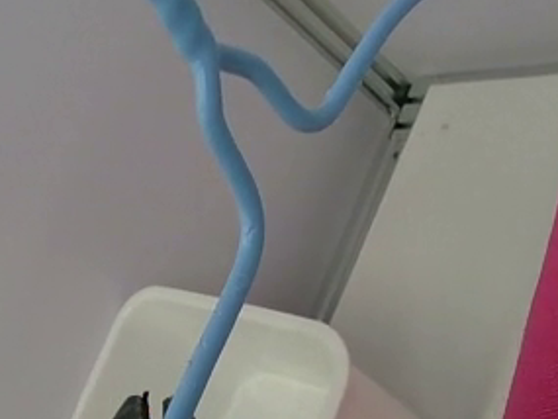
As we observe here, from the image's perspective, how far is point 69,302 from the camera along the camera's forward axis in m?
0.640

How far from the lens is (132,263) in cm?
67.9

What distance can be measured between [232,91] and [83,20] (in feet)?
0.533

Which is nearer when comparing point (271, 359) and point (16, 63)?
point (16, 63)

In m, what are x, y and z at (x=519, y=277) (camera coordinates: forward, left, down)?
(0.626, -0.186, 0.054)

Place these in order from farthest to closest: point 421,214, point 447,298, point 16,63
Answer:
point 421,214
point 447,298
point 16,63

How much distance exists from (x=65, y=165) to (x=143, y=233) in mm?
98

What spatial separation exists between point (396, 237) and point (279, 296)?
0.464 feet

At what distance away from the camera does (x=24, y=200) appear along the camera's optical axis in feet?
1.994

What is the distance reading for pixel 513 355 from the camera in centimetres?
59.5

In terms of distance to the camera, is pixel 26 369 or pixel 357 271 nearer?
pixel 26 369

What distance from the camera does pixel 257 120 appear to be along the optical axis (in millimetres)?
762

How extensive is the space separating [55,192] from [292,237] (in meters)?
0.270

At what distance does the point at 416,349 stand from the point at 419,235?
111mm

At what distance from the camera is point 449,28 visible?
2.419ft

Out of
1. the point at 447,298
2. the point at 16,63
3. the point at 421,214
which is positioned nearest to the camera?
the point at 16,63

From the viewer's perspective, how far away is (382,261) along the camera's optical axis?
0.727m

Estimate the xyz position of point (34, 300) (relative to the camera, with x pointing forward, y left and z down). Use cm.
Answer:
(61.9, 20.4, 7.5)

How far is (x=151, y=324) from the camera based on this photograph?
26.37 inches

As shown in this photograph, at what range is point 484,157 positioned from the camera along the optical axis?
2.333ft

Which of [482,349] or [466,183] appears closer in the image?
[482,349]

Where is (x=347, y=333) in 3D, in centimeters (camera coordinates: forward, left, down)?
(71.1, -6.2, 11.5)

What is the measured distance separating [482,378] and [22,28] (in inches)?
17.62
